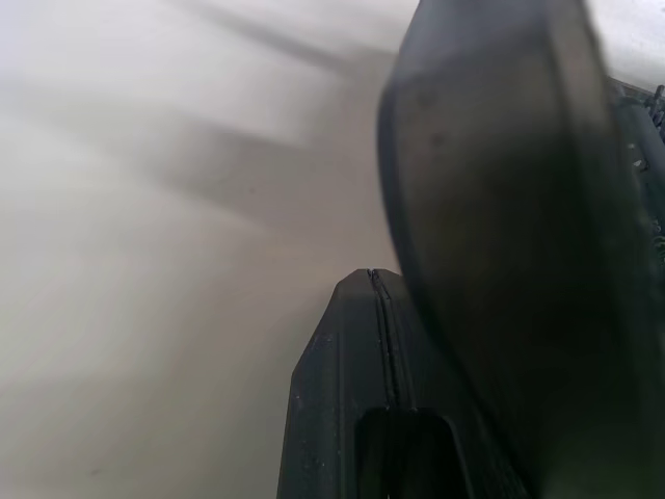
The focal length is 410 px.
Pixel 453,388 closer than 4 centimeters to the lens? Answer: No
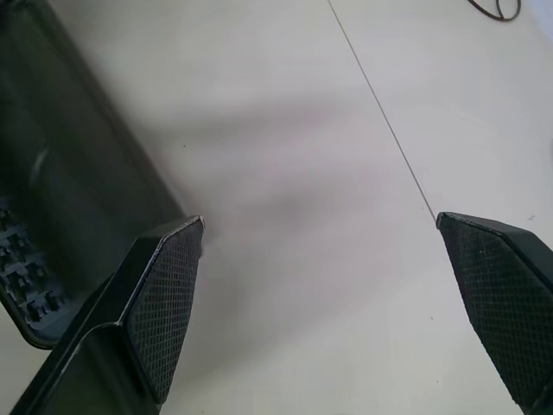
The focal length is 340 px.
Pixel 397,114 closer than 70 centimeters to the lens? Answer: Yes
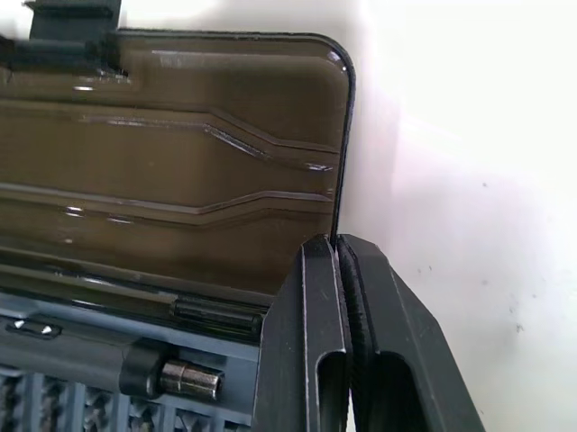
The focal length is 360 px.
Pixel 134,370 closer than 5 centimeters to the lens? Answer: No
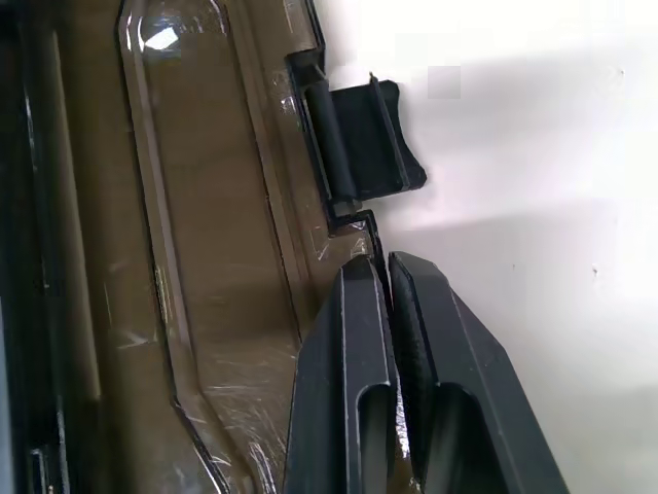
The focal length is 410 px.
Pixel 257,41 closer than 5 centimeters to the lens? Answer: No
